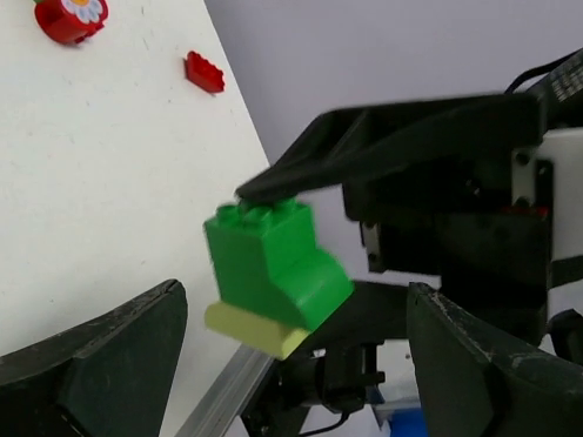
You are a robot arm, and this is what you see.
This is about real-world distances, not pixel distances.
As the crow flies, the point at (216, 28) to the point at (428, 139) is 67.1 cm.
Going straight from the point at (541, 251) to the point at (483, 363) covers 13.9 cm.
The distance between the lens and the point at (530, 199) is 19.8 cm.
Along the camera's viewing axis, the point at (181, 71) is 60.4 cm out.
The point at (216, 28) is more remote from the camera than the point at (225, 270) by 58.1 cm.
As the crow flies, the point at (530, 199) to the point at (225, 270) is 13.6 cm.
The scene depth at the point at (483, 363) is 7.9 cm.
